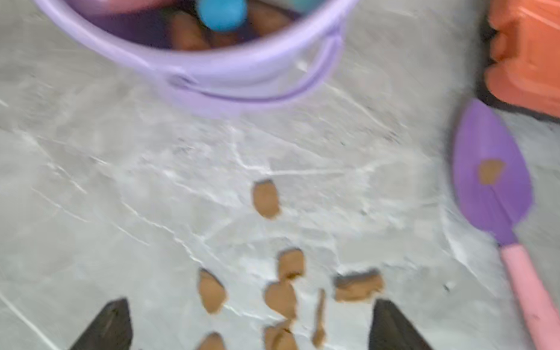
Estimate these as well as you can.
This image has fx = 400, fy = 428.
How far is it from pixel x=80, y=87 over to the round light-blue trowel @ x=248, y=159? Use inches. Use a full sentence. I don't see any round light-blue trowel in this image.
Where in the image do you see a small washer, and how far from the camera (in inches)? I can't find the small washer in this picture.
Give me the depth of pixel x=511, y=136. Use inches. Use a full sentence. Relative to the camera, pixel x=511, y=136 sits at a depth of 14.5in.
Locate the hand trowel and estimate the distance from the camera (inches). x=509, y=216, 14.5in
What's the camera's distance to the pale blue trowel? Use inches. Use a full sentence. I can't tell, because I don't see any pale blue trowel.
